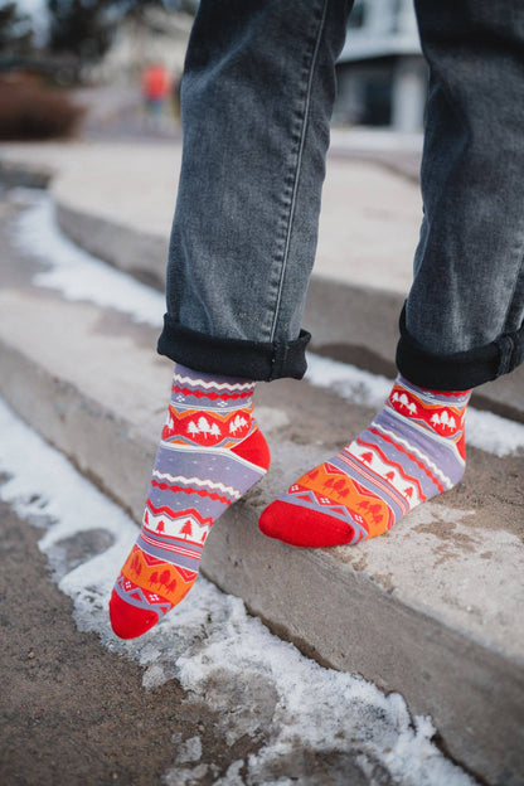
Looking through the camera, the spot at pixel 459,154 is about 897mm away.
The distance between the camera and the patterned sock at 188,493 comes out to 980mm.
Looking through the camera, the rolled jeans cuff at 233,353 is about 949mm away.
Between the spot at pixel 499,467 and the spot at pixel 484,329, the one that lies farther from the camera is the spot at pixel 499,467.
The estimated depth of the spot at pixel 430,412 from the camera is 993mm.
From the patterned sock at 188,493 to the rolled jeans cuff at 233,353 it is 162mm.
